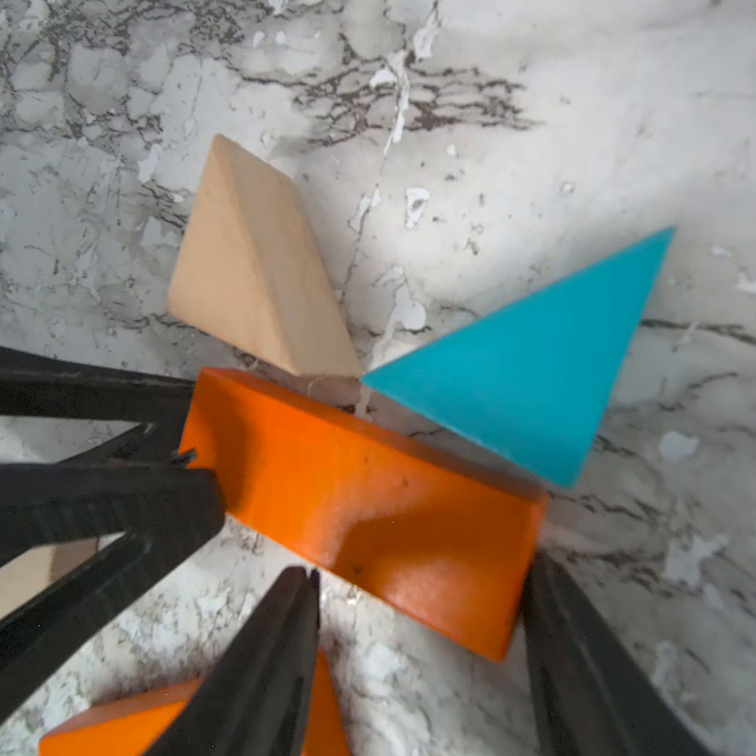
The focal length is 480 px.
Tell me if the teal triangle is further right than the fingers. yes
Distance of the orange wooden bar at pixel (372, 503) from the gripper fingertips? 1.9 cm
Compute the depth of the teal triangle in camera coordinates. 7.8 cm
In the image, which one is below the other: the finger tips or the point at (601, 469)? the finger tips
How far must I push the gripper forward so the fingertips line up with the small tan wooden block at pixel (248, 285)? 3.1 cm
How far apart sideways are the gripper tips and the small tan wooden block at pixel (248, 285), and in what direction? 3.3 cm left
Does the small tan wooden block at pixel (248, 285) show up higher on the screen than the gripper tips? yes
